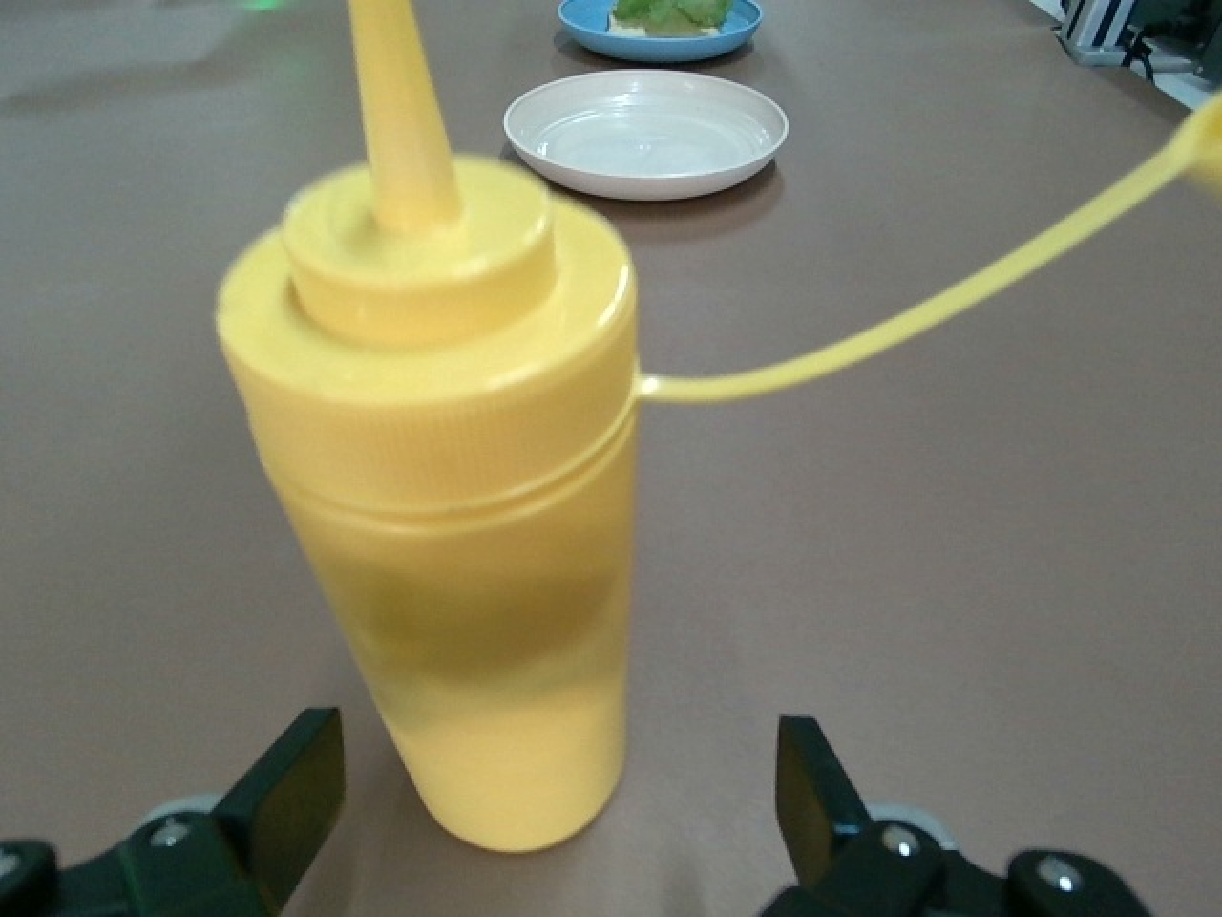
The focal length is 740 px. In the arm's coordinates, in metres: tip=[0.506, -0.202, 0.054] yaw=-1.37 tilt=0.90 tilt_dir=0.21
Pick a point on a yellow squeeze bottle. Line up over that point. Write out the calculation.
Yellow squeeze bottle: at (426, 333)
Where the gripper would land: (567, 730)
Offset right in the image ≈ -0.013 m
Offset up in the image ≈ 0.008 m
Image right, in the arm's axes = (cos(yaw), sin(yaw)) = (cos(-1.37), sin(-1.37)) = (0.199, -0.980)
Image up, in the arm's axes = (-sin(yaw), cos(yaw)) = (0.980, 0.199)
Move = offset right · image right + offset up · image up = -0.013 · (0.199, -0.980) + 0.008 · (0.980, 0.199) = (0.005, 0.014) m
New position = tip + move = (0.506, -0.202) + (0.005, 0.014) = (0.511, -0.188) m
Distance to move = √(0.005² + 0.014²) = 0.015 m
Lined up before the move (within 0.02 m)? 0.015 < 0.02, so yes
